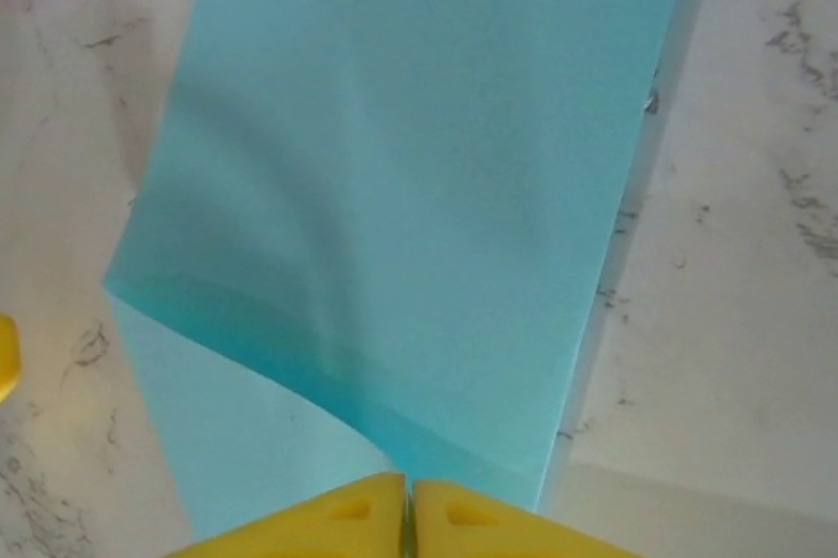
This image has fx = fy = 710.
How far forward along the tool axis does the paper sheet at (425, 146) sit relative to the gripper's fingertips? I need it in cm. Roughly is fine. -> 4
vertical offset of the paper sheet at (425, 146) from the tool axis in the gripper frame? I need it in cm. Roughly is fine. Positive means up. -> 4
